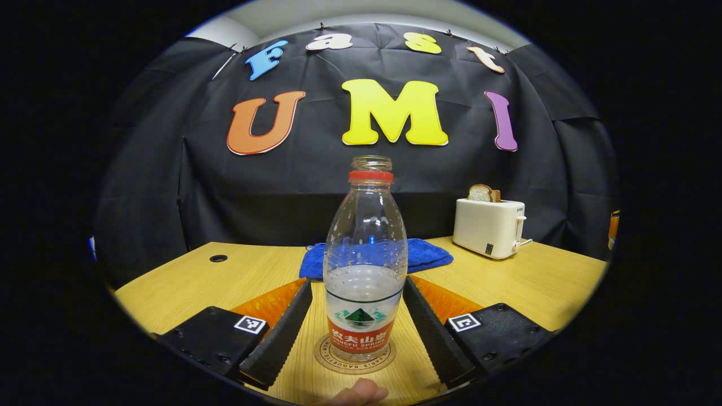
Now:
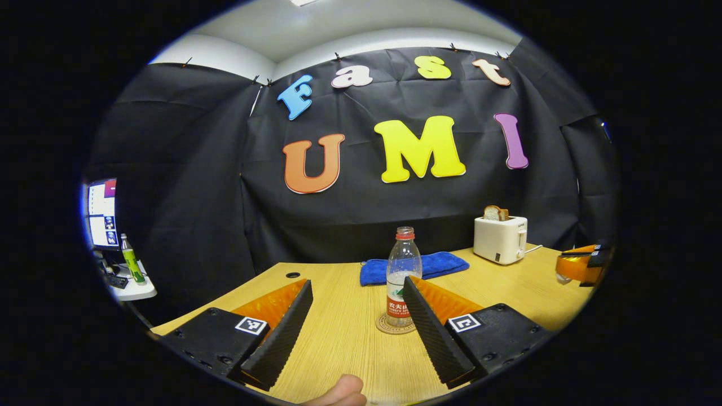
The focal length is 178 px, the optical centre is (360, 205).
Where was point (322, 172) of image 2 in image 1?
[270, 130]
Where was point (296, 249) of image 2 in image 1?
[231, 226]
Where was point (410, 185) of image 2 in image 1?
[378, 151]
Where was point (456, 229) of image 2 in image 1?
[431, 212]
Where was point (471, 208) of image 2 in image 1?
[452, 188]
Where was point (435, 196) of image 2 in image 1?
[409, 167]
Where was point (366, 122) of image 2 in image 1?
[335, 80]
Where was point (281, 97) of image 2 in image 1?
[249, 60]
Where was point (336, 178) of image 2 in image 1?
[285, 136]
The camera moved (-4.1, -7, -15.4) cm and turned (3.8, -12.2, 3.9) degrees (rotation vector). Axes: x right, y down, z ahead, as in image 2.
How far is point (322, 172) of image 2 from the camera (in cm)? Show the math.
Same point in image 1: (270, 130)
Lens distortion: too large to triangulate
Depth by eye: about 69.3 cm
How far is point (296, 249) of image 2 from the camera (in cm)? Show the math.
Same point in image 1: (231, 226)
Lens distortion: too large to triangulate
Depth by eye: about 71.0 cm
